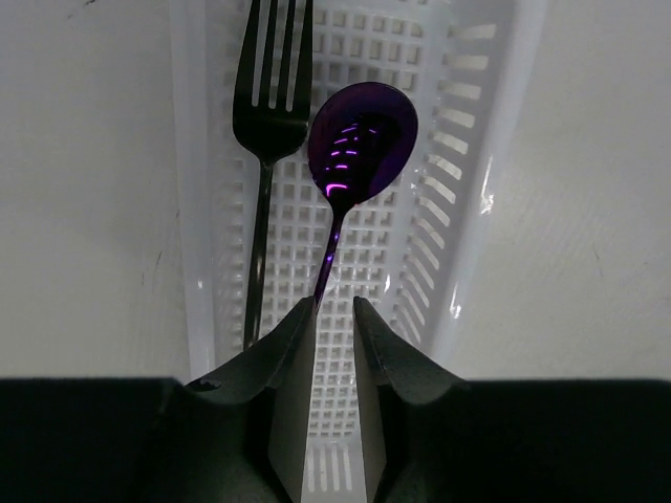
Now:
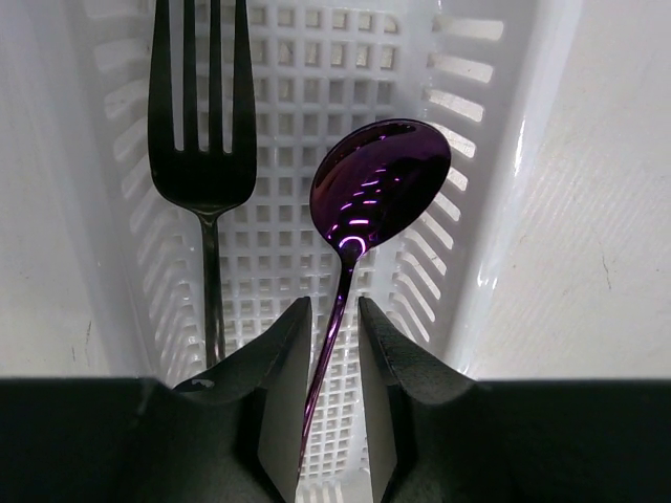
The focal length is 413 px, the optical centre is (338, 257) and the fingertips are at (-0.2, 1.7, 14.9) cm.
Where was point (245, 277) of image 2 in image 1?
[288, 224]
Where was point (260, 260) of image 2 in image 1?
[301, 211]
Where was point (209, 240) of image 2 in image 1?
[264, 187]
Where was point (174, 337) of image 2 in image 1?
[222, 275]
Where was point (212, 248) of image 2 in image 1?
[265, 195]
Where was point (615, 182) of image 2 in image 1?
[601, 175]
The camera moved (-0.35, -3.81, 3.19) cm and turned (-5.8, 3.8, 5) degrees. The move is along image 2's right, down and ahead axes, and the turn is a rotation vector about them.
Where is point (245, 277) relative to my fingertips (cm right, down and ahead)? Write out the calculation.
Same point in image 1: (288, 224)
Lens distortion: small
Corrected for the turn = (288, 224) rotated by (5.8, -3.8, -5) degrees = (255, 187)
Shift in y = 187 − 277 = -90 px
Pixels from centre = 187 − 257 = -70 px
Depth = (focal length × move down − pixels from centre × move ahead) / shift = (413 × (-3.81) − (-70) × 3.19) / (-90) = (-1573.53 − (-223.3)) / (-90) = -1350.23 / (-90) = 15.0 cm
Right of the camera = (x − centre x) × depth / focal length = (245 − 338) × 15.0 / 413 = -3.4 cm
Down from the camera = (y − centre y) × depth / focal length = (277 − 257) × 15.0 / 413 = 0.7 cm
Offset = (right, down, depth) − fingertips = (-3.4, 0.7, 15.0) − (-0.2, 1.7, 14.9) = (-3.2, -1.0, 0.1) cm
Is that point where the fingertips would close? maybe
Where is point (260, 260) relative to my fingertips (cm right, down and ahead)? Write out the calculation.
Same point in image 1: (301, 211)
Lens distortion: small
Corrected for the turn = (301, 211) rotated by (5.8, -3.8, -5) degrees = (267, 172)
Shift in y = 172 − 260 = -88 px
Pixels from centre = 172 − 257 = -85 px
Depth = (focal length × move down − pixels from centre × move ahead) / shift = (413 × (-3.81) − (-85) × 3.19) / (-88) = (-1573.53 − (-271.15)) / (-88) = -1302.38 / (-88) = 14.8 cm
Right of the camera = (x − centre x) × depth / focal length = (260 − 338) × 14.8 / 413 = -2.8 cm
Down from the camera = (y − centre y) × depth / focal length = (260 − 257) × 14.8 / 413 = 0.1 cm
Offset = (right, down, depth) − fingertips = (-2.8, 0.1, 14.8) − (-0.2, 1.7, 14.9) = (-2.6, -1.6, -0.1) cm
Is that point where the fingertips would close? maybe
